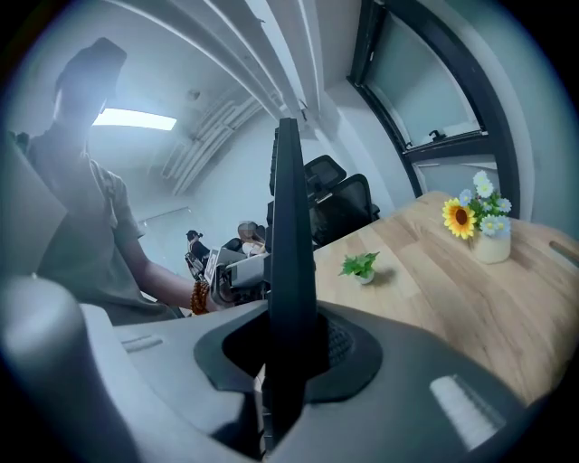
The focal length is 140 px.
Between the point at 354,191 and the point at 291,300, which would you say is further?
the point at 354,191

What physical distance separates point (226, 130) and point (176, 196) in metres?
1.909

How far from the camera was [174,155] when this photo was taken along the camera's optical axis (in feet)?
6.125

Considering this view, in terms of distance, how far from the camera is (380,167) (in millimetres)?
1030

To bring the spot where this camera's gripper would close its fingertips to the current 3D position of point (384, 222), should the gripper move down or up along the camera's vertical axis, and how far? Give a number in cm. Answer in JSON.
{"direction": "up", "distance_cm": 9.7}

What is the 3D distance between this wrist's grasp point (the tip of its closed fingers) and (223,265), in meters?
0.139

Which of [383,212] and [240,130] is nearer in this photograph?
[383,212]

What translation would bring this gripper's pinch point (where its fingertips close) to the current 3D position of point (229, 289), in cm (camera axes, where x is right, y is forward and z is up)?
(-8.7, 9.0, -4.0)

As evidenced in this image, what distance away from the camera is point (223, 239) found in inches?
120.05

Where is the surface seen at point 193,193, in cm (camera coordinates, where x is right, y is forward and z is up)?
(-238.6, 293.9, 92.3)

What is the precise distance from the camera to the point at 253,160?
2.274 m

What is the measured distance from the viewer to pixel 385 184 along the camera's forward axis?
3.516 ft

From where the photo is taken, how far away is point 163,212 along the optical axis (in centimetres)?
226.1

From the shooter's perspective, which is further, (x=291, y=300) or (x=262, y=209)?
(x=262, y=209)

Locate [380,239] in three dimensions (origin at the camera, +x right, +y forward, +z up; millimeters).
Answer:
(381, 505, -34)

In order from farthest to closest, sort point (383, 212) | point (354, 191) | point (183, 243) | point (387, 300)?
1. point (183, 243)
2. point (383, 212)
3. point (354, 191)
4. point (387, 300)

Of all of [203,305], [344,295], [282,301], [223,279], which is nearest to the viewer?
[282,301]

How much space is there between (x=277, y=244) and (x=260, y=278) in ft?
0.313

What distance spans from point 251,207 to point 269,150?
110.1cm

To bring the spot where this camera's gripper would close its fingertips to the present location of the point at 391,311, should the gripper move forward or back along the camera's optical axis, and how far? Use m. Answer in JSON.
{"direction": "forward", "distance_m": 0.135}

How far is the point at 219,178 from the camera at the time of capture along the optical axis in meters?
2.571

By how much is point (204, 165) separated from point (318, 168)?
295.6 cm

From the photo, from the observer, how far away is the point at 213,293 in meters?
0.191

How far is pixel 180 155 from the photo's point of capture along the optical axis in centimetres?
192.4

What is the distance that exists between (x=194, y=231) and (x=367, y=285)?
2.638 m

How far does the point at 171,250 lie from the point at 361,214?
10.535 ft

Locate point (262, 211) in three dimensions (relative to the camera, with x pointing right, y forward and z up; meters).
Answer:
(-0.493, 2.543, 0.375)
